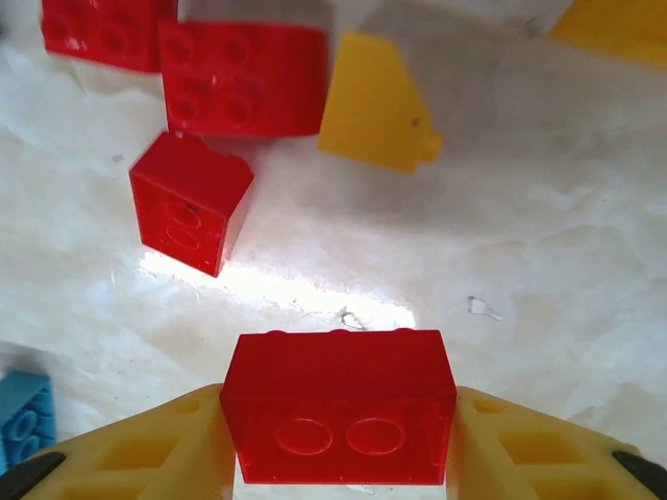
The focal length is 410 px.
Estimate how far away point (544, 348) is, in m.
0.171
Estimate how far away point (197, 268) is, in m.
0.157
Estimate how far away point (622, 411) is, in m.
0.181
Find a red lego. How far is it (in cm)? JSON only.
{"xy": [339, 406], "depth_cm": 8.3}
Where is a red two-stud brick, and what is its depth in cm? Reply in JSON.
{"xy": [107, 31], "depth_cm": 11.7}
